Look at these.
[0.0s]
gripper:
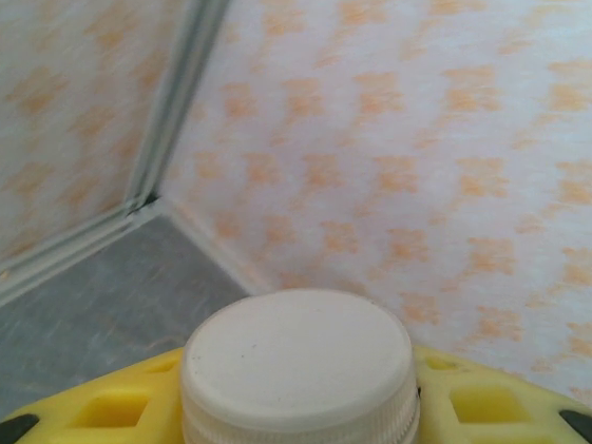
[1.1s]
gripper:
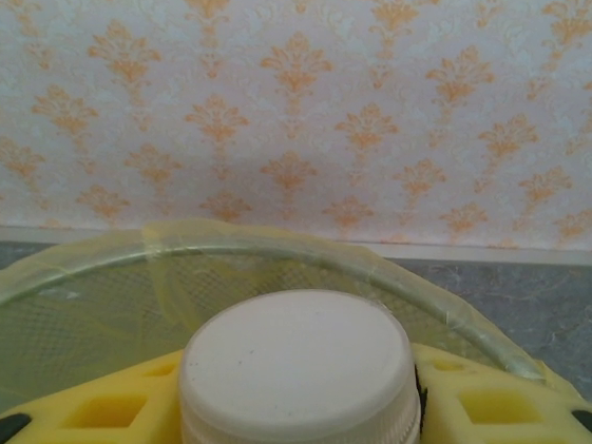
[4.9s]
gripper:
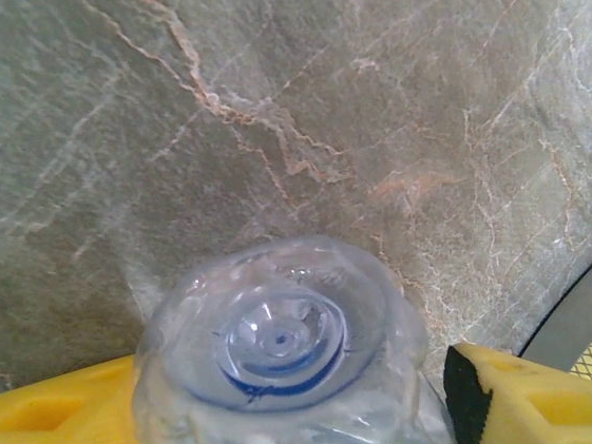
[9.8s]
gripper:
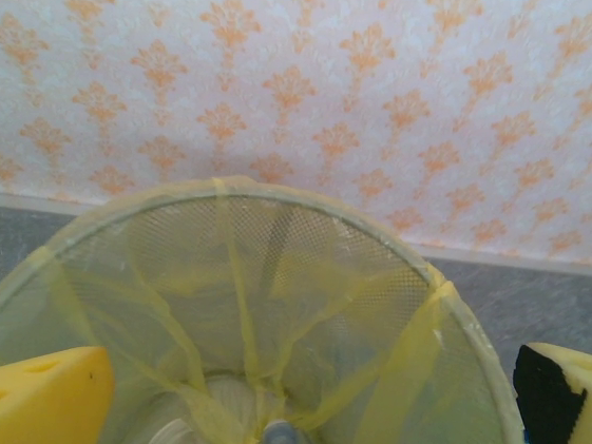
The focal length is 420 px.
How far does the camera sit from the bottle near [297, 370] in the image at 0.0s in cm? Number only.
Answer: 6.8
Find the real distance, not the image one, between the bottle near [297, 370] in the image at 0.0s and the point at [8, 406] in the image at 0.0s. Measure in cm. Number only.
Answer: 47.4
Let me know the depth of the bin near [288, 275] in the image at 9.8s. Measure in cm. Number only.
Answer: 32.7
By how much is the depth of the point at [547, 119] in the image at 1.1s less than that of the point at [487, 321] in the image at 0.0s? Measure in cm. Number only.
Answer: 12.1
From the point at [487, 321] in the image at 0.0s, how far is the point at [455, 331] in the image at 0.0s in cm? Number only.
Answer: 4.5
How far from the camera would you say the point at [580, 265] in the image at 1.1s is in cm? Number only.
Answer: 51.8
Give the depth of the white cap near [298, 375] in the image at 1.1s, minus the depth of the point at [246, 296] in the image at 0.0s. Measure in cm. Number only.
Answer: -55.9
